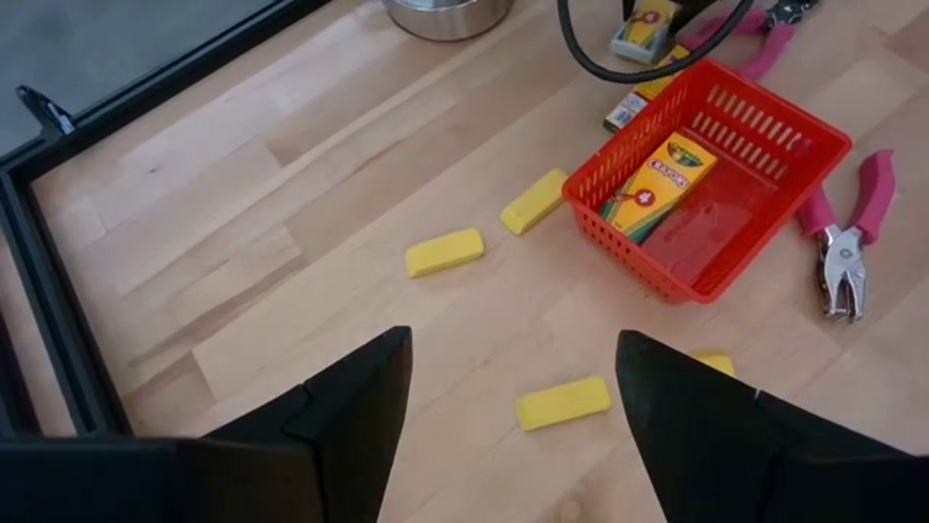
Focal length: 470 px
Sliding the pale yellow block at pixel column 456, row 247 over to the yellow-green crayon box at pixel column 678, row 164 would move it in the image in this vertical direction: up.
For the yellow-green crayon box at pixel column 678, row 164 to get to the pale yellow block at pixel column 456, row 247, it must be dragged across the image to the left.
